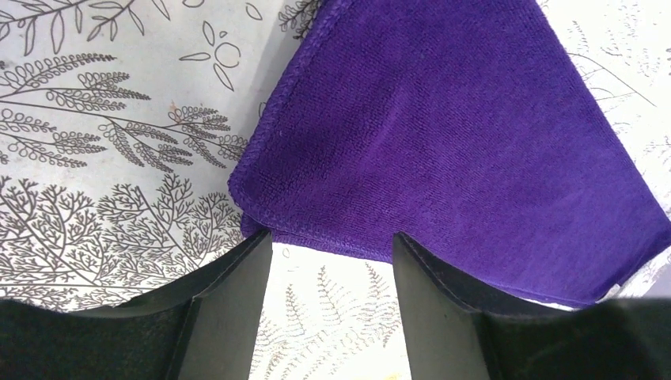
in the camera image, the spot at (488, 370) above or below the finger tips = below
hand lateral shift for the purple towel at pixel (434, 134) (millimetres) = right by 52
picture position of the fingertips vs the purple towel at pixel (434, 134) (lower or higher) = lower
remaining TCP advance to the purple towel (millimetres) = 52
